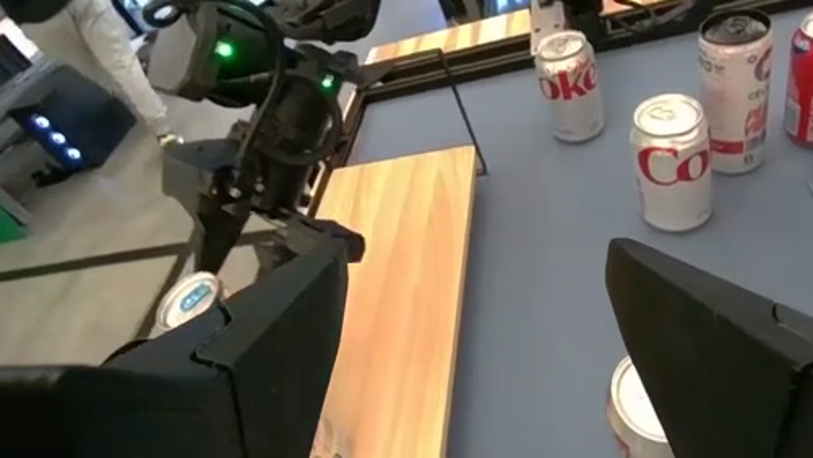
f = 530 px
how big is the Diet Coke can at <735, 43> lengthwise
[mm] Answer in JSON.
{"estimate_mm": 155}

